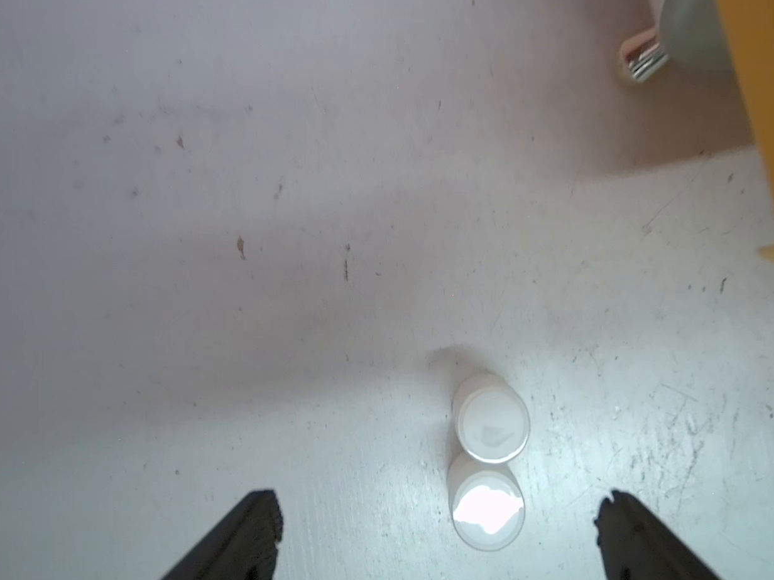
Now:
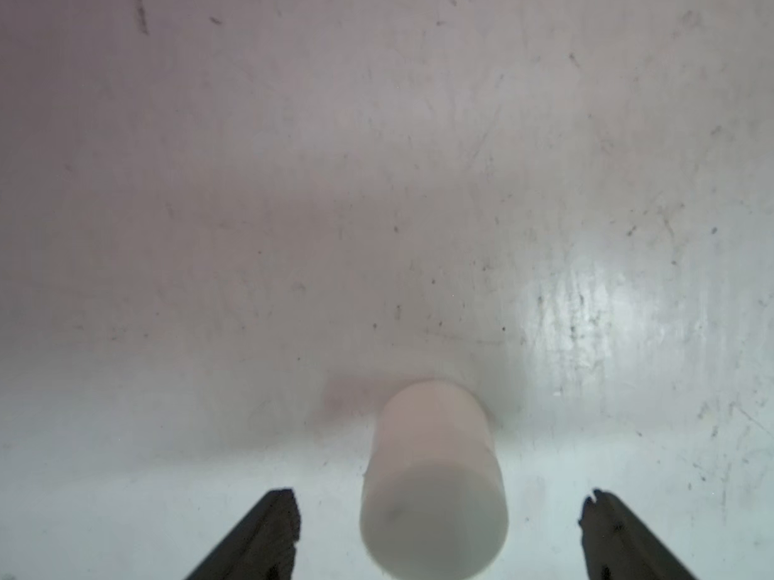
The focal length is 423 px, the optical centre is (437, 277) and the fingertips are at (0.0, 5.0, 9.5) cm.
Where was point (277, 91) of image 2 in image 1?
[402, 301]
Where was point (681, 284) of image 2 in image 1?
[605, 386]
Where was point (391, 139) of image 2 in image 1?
[454, 320]
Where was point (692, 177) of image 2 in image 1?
[599, 332]
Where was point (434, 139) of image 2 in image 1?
[474, 319]
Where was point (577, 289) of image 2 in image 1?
[550, 391]
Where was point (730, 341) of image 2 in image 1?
[639, 418]
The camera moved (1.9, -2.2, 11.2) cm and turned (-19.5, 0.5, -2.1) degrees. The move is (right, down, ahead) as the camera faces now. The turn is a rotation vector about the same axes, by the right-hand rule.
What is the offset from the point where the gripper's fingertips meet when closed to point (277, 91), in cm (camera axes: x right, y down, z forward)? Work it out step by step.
Same point in image 1: (402, 301)
Lens distortion: small
Without the rotation = (402, 301) rotated by (19.5, -0.5, 2.1) degrees = (399, 152)
Parallax in x = 399 - 277 = 122 px
Pixels from centre = 399 - 437 = -38 px
Depth = (focal length × move right - pixels from centre × move ahead) / parallax = (423 × 1.9 - (-38) × 11.2) / 122 = (803.7 - (-425.6)) / 122 = 1229.3 / 122 = 10.1 cm
Right of the camera ≈ -3.8 cm
Down from the camera ≈ -4.2 cm
Offset = (right, down, depth) - fingertips = (-3.8, -4.2, 10.1) - (0.0, 5.0, 9.5) = (-3.8, -9.2, 0.6) cm
Would the fingertips close on that exact spot? no
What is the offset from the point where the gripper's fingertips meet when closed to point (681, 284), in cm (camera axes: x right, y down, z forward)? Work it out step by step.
Same point in image 1: (605, 386)
Lens distortion: small
Without the rotation = (605, 386) rotated by (19.5, -0.5, 2.1) degrees = (594, 245)
Parallax in x = 594 - 681 = -87 px
Pixels from centre = 594 - 437 = 157 px
Depth = (focal length × move right - pixels from centre × move ahead) / parallax = (423 × 1.9 - 157 × 11.2) / (-87) = (803.7 - 1758.4) / (-87) = -954.7 / (-87) = 11.0 cm
Right of the camera = (x - centre x) × depth / focal length = (681 - 437) × 11.0 / 423 = 6.3 cm
Down from the camera = (y - centre y) × depth / focal length = (284 - 277) × 11.0 / 423 = 0.2 cm
Offset = (right, down, depth) - fingertips = (6.3, 0.2, 11.0) - (0.0, 5.0, 9.5) = (6.3, -4.8, 1.5) cm
Would the fingertips close on that exact spot? no
